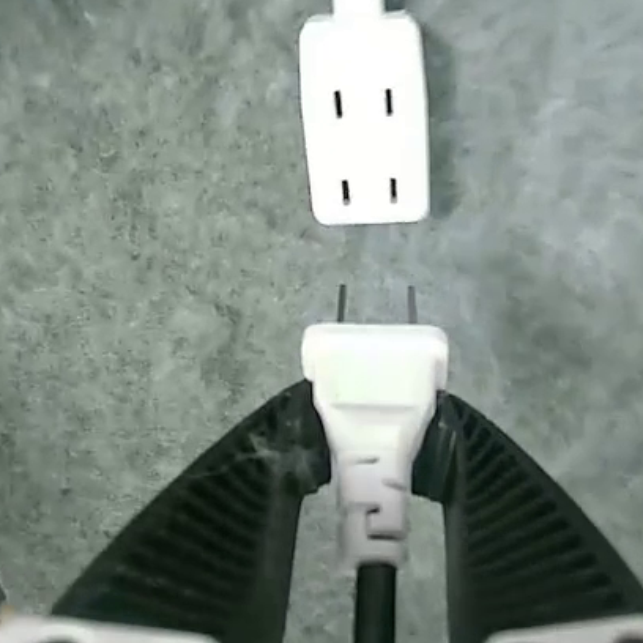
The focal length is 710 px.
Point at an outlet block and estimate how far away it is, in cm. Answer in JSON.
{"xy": [363, 118], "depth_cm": 17.1}
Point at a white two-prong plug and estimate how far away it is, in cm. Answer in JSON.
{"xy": [375, 369], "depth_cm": 11.5}
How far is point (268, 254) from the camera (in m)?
0.206
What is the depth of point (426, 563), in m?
0.258
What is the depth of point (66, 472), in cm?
23.4
